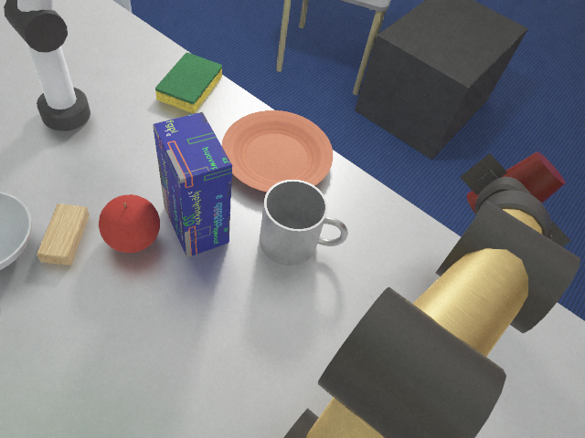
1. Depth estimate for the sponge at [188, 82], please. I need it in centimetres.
87.1
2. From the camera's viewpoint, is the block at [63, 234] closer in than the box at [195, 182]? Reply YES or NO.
NO
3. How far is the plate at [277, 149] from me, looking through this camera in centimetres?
83.9
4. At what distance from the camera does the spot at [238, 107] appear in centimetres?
89.0
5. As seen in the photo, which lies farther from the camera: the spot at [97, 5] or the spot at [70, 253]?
spot at [97, 5]
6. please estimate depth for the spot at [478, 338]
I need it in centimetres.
34.2
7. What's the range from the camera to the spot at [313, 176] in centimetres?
80.1
